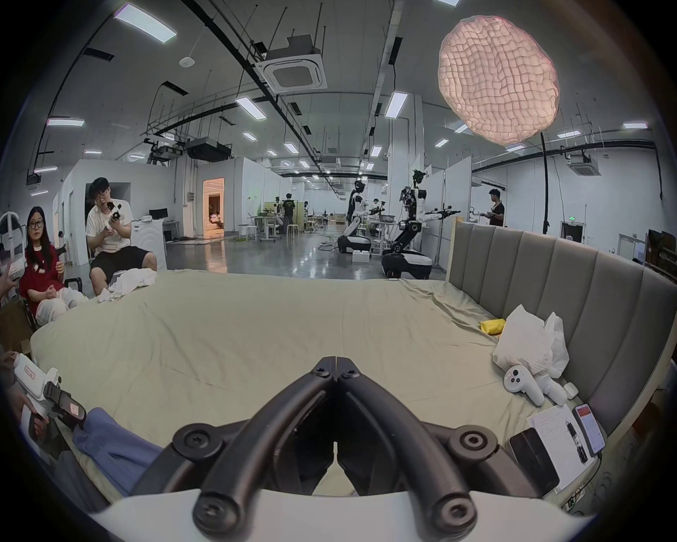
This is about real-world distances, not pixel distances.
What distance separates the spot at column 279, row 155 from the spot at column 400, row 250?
638 cm
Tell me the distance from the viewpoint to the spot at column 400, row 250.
264 cm
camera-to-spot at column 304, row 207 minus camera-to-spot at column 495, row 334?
584 cm
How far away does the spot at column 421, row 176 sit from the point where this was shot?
235 cm
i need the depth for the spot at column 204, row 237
571 cm
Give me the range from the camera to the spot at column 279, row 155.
649 cm
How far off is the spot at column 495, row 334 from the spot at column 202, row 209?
799 cm
